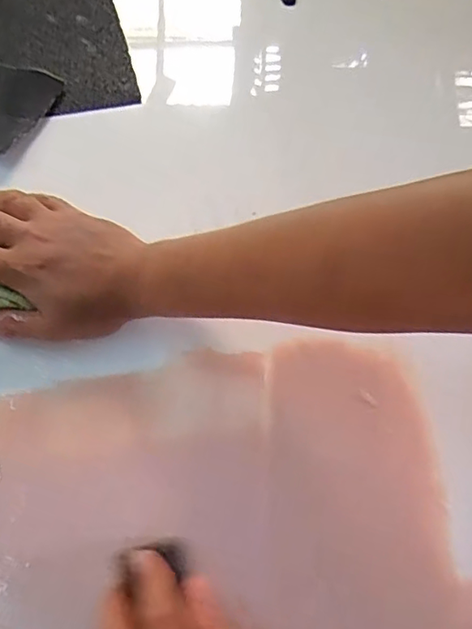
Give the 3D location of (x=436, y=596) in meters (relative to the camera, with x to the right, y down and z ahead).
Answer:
(0.141, 0.199, 0.434)

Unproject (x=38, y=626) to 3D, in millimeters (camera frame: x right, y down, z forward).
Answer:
(-129, 202, 379)

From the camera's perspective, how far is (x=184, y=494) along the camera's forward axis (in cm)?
41.2

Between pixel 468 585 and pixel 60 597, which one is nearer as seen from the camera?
pixel 60 597

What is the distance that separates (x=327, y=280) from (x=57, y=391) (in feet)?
0.720

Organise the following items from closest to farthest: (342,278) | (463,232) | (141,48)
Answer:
(463,232)
(342,278)
(141,48)

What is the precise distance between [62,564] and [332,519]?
0.626ft

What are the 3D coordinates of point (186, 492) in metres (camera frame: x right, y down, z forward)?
(-0.035, 0.125, 0.413)

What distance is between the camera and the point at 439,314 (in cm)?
31.8

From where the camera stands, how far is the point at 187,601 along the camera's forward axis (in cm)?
36.3

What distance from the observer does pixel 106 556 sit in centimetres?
39.4

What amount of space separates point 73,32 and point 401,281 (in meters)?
0.477

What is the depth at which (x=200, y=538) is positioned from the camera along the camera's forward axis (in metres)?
0.406

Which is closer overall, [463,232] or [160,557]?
[463,232]

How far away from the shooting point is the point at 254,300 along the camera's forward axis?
1.225ft

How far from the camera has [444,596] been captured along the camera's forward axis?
1.426ft

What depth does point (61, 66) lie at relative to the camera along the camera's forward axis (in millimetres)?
563

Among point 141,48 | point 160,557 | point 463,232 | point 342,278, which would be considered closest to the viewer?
point 463,232

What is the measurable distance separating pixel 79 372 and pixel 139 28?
1.958 meters

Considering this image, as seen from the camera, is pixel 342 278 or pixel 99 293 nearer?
pixel 342 278

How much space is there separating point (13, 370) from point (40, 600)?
0.155 meters

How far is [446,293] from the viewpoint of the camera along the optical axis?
308 mm

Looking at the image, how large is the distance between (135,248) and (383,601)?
12.16 inches
